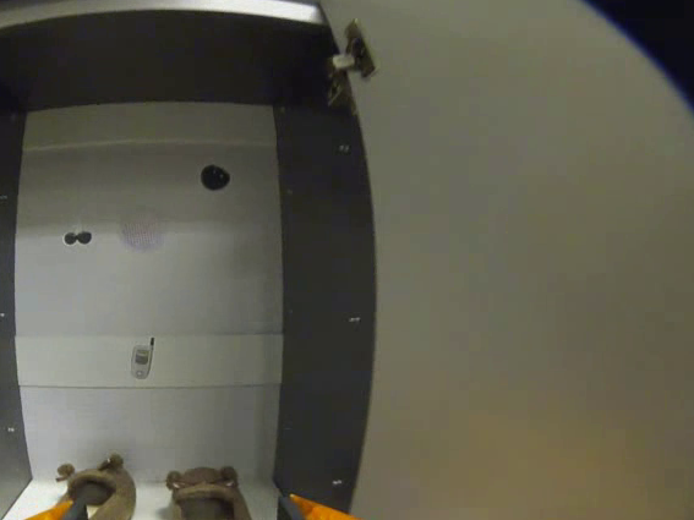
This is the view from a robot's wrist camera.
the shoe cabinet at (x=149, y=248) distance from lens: 17.6 inches
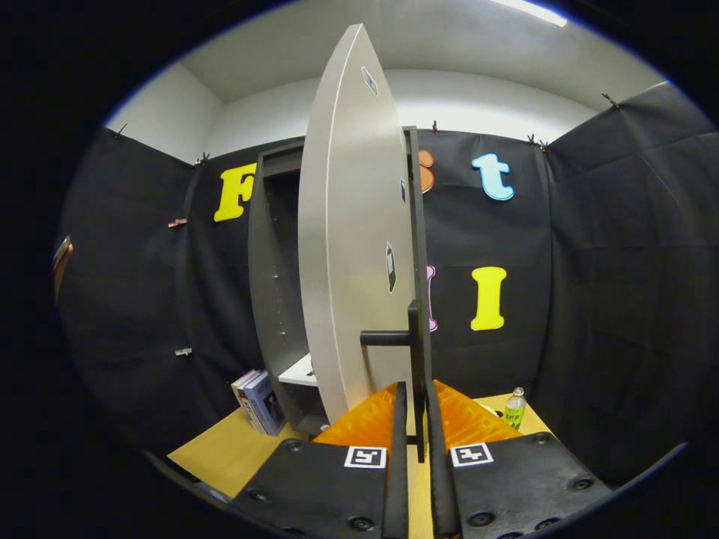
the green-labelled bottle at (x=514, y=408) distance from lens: 18.0 inches
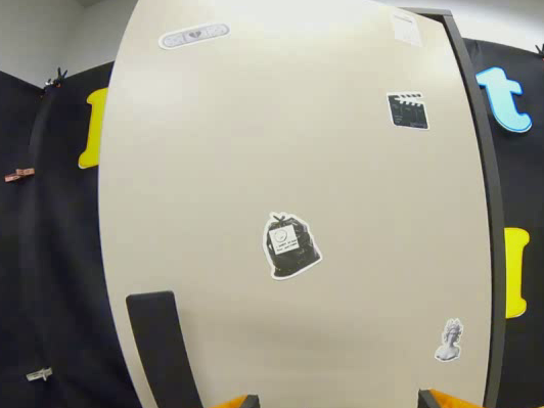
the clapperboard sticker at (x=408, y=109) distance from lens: 11.6 inches
